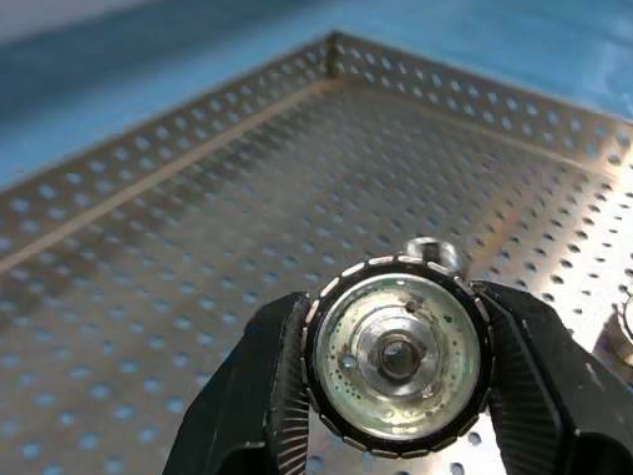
Of the metal roller @ (395, 357) and the spot at (461, 96), is the latter farther from the camera?
1: Yes
2: No
1: Yes
Determine whether the spot at (472, 302) is positioned farther from the camera than the spot at (481, 203).
1: No
2: Yes
1: No
Give me the range from the camera to the spot at (543, 218).
1: 7.6 inches
2: 11.2 inches
2: 11.2 inches
For this image, determine the depth of the spot at (436, 410).
1: 1.6 inches
2: 3.4 inches
3: 0.7 inches
2: 3.4 inches
Let me check the distance from the metal roller @ (395, 357) to the spot at (436, 410).
1: 2.1 inches
2: 1.0 inches
3: 4.6 inches
4: 0.5 inches
4: 0.5 inches
